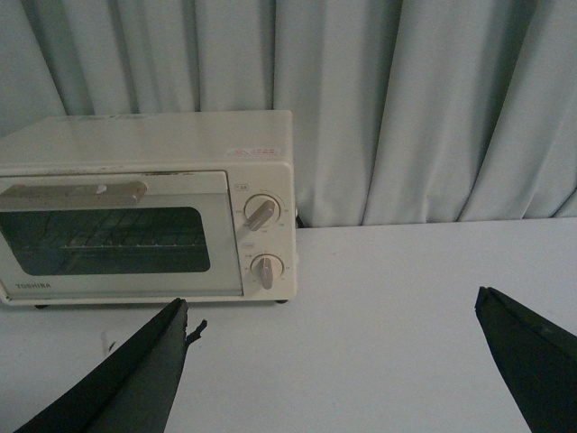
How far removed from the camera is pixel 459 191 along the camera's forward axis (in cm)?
59.3

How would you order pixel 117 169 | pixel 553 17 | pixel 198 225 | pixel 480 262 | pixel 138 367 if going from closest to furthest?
pixel 138 367
pixel 117 169
pixel 198 225
pixel 553 17
pixel 480 262

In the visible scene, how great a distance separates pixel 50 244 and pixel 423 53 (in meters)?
0.502

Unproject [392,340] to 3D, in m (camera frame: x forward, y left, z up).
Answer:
(0.416, -0.121, -0.139)

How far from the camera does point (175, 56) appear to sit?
475 mm

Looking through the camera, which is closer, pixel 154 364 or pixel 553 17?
pixel 154 364

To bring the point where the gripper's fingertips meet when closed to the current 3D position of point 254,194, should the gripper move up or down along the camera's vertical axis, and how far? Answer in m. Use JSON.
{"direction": "up", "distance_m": 0.049}

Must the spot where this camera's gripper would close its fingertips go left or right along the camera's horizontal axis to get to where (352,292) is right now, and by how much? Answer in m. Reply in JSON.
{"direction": "right", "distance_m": 0.078}

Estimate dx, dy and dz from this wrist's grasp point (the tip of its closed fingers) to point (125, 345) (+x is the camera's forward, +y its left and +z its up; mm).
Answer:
(-22, 44, -5)

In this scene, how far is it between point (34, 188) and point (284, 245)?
0.251 m

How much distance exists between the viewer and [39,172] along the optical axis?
34.6cm

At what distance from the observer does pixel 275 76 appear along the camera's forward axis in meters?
0.491

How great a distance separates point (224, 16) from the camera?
447 millimetres

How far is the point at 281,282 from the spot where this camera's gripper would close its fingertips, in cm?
32.2

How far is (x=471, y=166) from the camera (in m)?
0.565

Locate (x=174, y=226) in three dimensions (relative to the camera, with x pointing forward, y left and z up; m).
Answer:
(0.387, 0.123, -0.006)

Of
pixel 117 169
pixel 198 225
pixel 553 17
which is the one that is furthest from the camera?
pixel 553 17

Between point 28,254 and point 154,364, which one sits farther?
point 28,254

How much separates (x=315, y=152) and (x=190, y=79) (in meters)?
0.205

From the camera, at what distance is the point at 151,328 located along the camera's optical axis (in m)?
0.084

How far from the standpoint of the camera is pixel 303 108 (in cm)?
50.8

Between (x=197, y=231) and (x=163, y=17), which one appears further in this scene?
(x=163, y=17)

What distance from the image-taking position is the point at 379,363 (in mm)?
391

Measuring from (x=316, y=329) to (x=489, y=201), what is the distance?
0.385 metres

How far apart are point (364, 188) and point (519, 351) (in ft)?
1.698

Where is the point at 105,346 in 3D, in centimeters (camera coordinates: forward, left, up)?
(41.4, 21.4, -14.6)

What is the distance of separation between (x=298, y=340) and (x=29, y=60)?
512 mm
